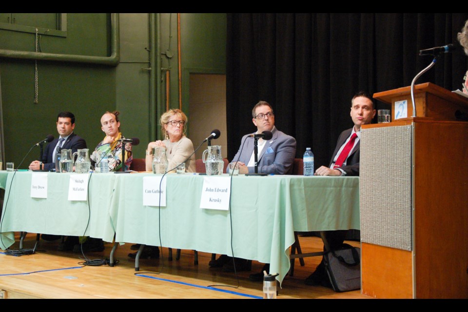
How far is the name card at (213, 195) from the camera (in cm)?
285.4
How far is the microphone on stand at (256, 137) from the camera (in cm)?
301.6
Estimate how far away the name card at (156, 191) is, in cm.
316.8
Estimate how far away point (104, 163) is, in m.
3.85
